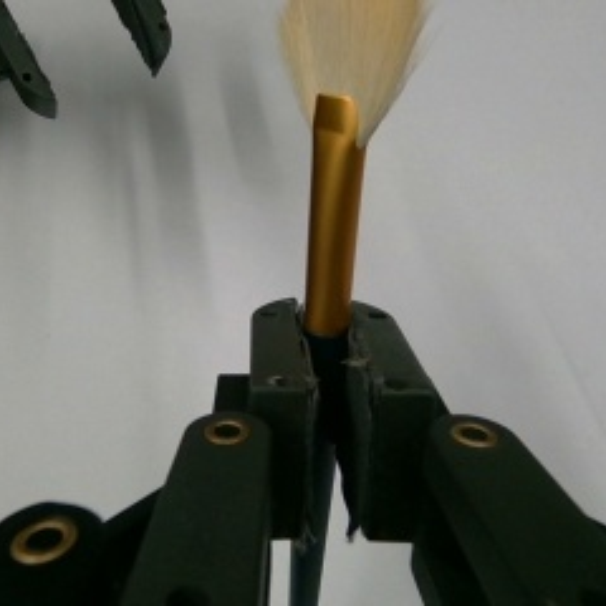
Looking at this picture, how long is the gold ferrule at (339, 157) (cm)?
About 3.8 centimetres.

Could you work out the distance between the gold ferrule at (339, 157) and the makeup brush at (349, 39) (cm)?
About 1.6 centimetres.

